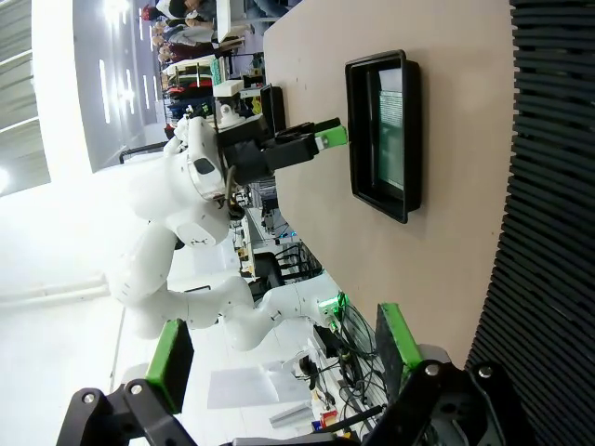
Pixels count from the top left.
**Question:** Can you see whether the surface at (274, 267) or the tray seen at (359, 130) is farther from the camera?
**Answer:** surface at (274, 267)

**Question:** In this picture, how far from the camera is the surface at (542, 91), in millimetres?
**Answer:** 170

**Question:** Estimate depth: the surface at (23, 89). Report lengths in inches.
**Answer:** 113.5

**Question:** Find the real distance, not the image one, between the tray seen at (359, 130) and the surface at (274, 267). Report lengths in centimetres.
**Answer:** 298.9

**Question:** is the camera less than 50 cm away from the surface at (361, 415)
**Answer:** nope

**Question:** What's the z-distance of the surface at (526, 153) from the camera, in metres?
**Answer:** 0.196

